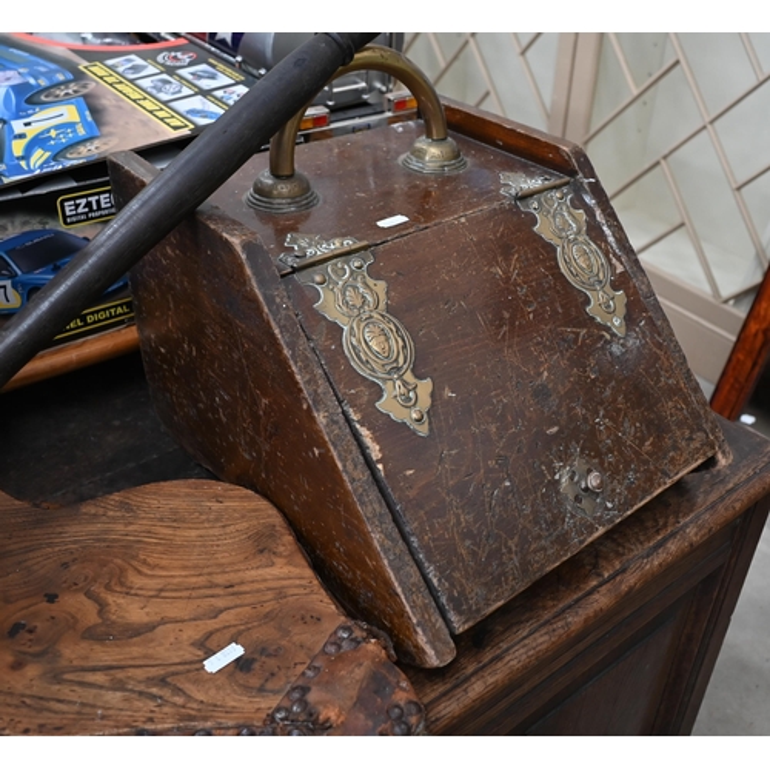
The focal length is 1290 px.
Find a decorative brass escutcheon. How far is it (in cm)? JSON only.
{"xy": [364, 324], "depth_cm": 101.8}
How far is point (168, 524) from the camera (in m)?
1.043
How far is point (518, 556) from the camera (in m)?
1.019
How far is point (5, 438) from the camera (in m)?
1.292
